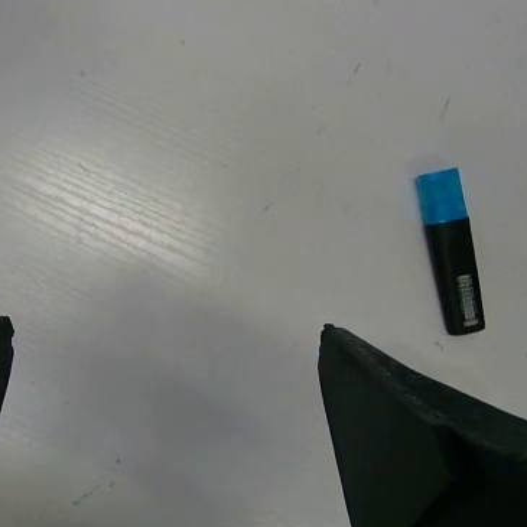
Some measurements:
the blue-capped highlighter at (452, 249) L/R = right
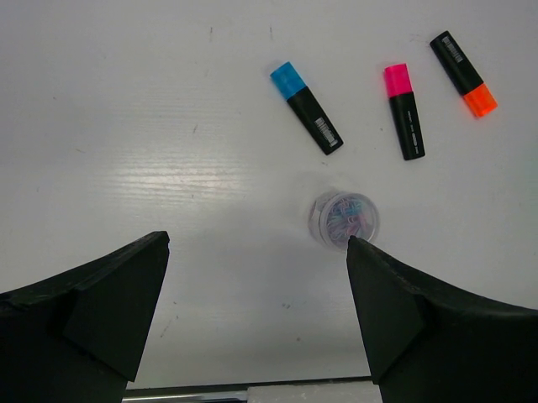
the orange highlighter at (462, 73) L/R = right
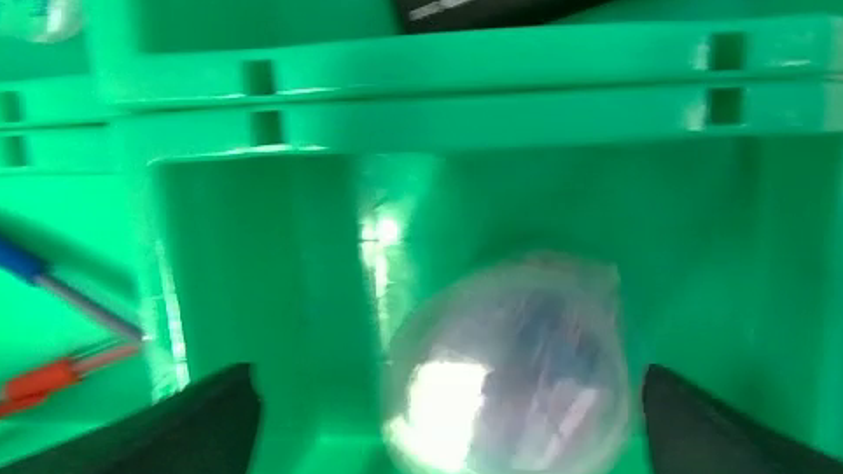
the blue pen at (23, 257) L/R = left
